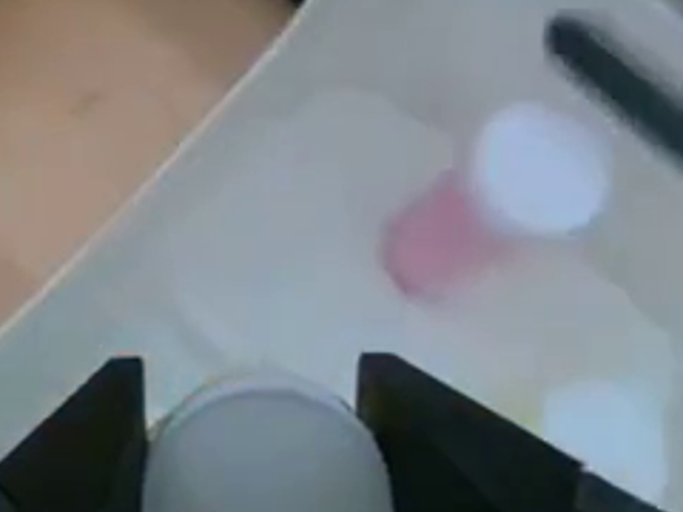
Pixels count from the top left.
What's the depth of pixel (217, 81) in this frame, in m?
0.238 meters or so.
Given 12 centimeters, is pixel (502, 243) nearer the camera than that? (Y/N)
N
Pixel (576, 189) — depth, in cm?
The camera is 17.7 centimeters from pixel (576, 189).
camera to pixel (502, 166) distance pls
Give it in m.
About 0.176 meters.
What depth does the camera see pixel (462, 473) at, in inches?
3.2 inches from the camera.
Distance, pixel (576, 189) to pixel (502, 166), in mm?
The distance is about 14 millimeters.
